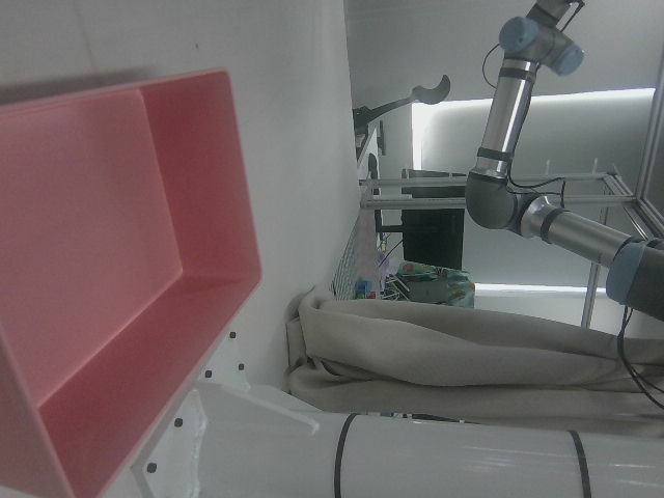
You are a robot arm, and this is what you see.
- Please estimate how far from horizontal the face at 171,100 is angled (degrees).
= 90
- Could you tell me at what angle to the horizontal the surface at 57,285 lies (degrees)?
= 1
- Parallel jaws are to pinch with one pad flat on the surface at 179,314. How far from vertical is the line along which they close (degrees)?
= 88
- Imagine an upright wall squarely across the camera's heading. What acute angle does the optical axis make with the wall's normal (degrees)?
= 14
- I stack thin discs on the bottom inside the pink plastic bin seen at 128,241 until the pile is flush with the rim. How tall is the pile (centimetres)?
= 9.8
